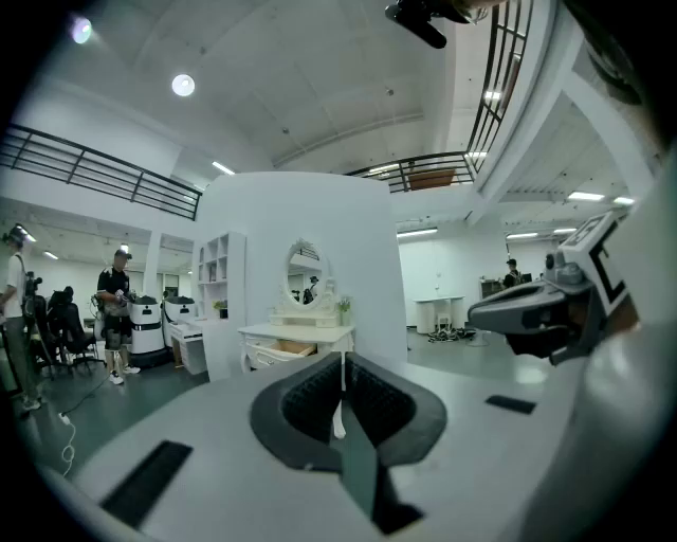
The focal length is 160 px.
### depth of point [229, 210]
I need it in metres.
Around 2.288 metres.

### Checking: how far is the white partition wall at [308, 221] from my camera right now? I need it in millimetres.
About 1610 millimetres from the camera.

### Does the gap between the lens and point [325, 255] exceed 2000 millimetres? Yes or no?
No

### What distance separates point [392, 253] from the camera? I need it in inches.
The camera is 50.0 inches from point [392, 253].

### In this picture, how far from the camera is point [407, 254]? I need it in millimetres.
Maybe 3745 millimetres.

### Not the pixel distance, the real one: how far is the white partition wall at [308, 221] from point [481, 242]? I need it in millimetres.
Just about 4014 millimetres.

